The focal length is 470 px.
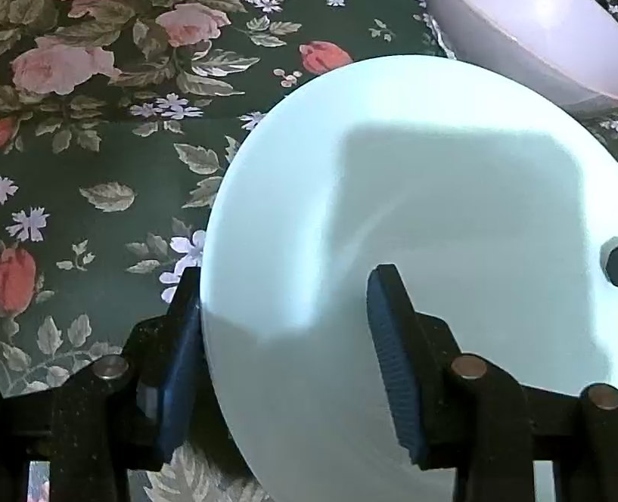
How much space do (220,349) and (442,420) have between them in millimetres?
52

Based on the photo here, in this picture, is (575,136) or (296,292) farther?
(575,136)

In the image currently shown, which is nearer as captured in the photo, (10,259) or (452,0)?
(10,259)

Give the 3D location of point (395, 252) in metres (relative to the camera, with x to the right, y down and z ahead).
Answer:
(0.028, 0.001, 0.148)

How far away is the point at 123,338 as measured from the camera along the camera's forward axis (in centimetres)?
13.2

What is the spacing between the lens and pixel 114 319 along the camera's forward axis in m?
0.13

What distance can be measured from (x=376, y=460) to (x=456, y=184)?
0.10m

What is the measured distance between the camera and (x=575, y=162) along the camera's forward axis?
0.566 ft

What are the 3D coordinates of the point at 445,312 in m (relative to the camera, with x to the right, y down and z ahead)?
(0.045, 0.021, 0.148)

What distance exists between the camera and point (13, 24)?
173 millimetres

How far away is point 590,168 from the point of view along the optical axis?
172 millimetres

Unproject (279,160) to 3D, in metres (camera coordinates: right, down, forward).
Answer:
(-0.009, -0.026, 0.133)

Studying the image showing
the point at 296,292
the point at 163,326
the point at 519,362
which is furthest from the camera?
the point at 519,362

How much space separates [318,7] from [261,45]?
5.2 cm

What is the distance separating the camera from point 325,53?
0.22m

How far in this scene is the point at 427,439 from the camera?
70mm

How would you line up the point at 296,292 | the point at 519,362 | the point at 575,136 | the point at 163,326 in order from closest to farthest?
1. the point at 163,326
2. the point at 296,292
3. the point at 519,362
4. the point at 575,136

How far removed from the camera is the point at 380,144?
6.07 inches

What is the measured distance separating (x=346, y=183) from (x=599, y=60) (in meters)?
0.22

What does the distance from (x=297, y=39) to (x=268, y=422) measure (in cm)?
18.5

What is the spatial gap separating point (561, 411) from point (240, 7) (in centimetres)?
22.8

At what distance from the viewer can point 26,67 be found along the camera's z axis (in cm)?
16.6

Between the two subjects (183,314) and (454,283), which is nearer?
(183,314)
